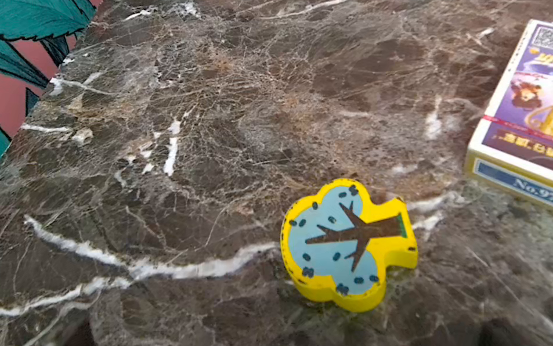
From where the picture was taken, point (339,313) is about 167 millimetres away.
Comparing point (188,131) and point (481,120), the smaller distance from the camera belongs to point (481,120).
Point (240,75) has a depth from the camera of 256 millimetres.
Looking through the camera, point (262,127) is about 226 millimetres away.
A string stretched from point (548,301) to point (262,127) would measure 149 millimetres.
